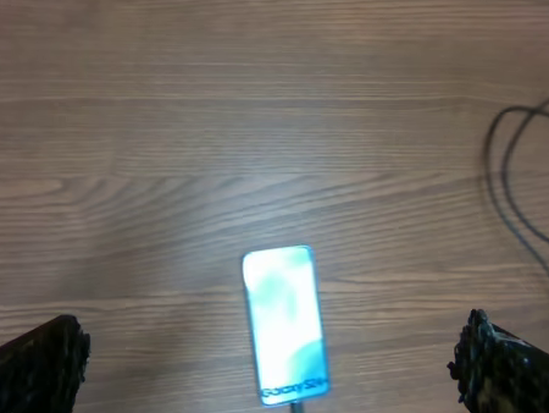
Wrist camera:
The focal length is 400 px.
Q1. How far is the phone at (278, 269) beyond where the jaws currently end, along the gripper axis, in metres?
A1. Around 0.279 metres

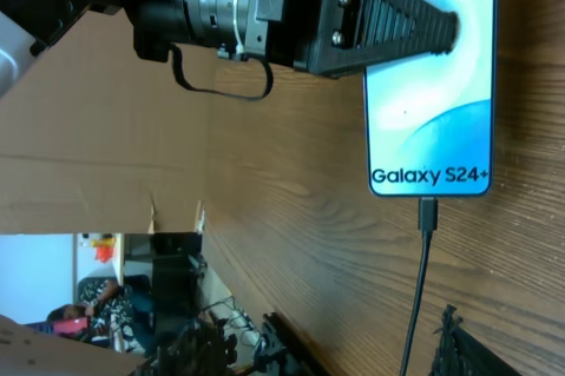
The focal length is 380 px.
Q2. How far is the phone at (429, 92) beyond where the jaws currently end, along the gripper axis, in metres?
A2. Around 0.153 metres

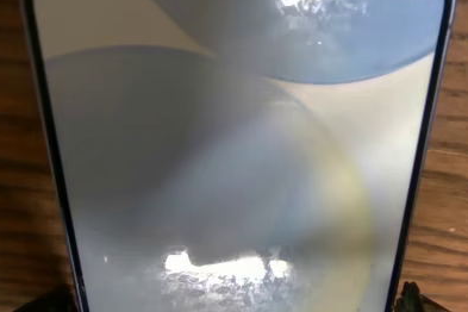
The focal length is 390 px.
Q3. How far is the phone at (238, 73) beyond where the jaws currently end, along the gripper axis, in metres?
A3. Around 0.005 metres

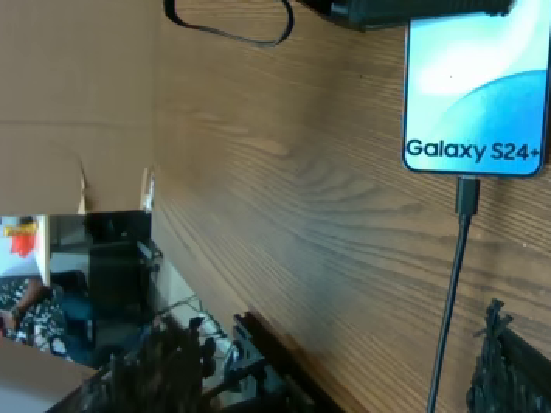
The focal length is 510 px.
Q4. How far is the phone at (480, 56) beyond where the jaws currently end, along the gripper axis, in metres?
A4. Around 0.195 metres

